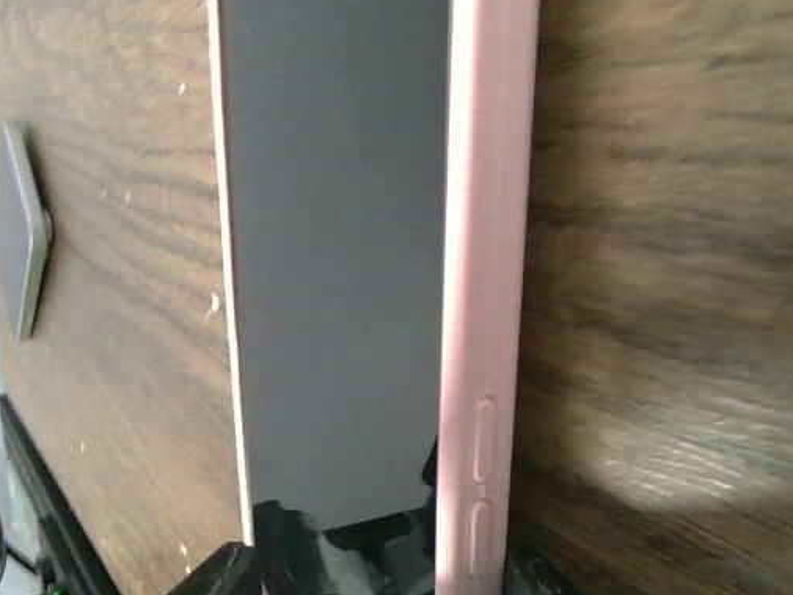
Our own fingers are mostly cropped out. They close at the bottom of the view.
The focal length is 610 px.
What lateral offset separates the pink-cased phone at (x=495, y=18) from the gripper's fingertips, in mm? Format: JSON Count left as positive.
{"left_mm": -11}

In the gripper frame, how far must I translate up or down so I'm aligned with the pink-cased phone at (x=495, y=18), in mm? Format: JSON Use signs: + is down.
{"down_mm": -77}

